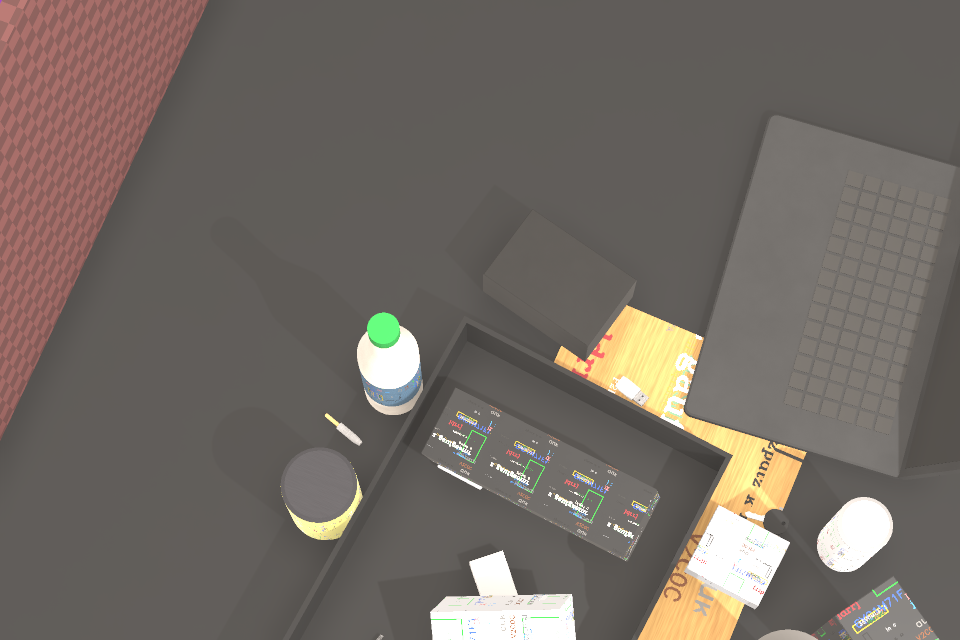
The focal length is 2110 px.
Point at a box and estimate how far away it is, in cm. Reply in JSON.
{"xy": [737, 557], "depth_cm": 209.4}
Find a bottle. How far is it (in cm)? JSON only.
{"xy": [389, 365], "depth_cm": 200.4}
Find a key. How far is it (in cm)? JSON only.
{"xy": [772, 520], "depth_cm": 212.7}
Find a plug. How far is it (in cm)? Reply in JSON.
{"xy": [345, 430], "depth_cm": 215.0}
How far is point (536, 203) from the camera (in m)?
2.222
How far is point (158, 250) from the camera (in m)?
2.209
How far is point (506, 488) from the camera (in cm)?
204.0
